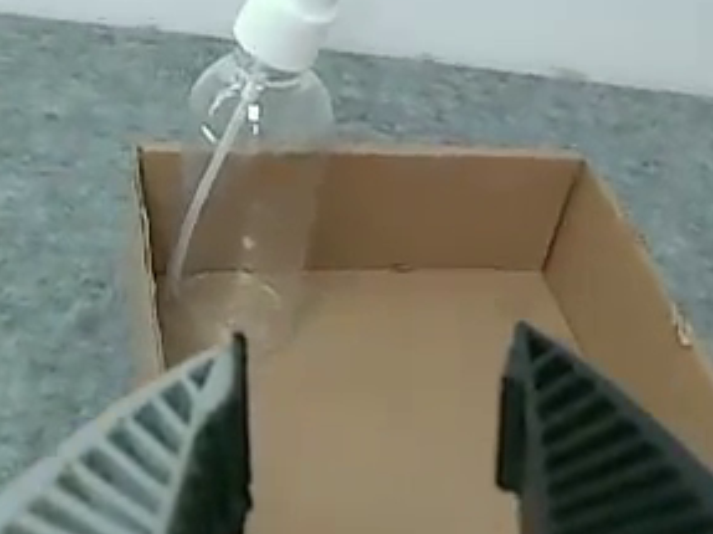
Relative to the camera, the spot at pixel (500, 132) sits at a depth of 56.6 cm.
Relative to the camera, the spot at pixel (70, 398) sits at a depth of 39.2 cm.
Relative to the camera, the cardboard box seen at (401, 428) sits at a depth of 40.3 cm.
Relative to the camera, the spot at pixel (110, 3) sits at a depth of 58.7 cm.
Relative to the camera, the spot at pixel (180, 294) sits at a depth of 40.2 cm.
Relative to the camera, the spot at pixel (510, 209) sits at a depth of 44.5 cm.
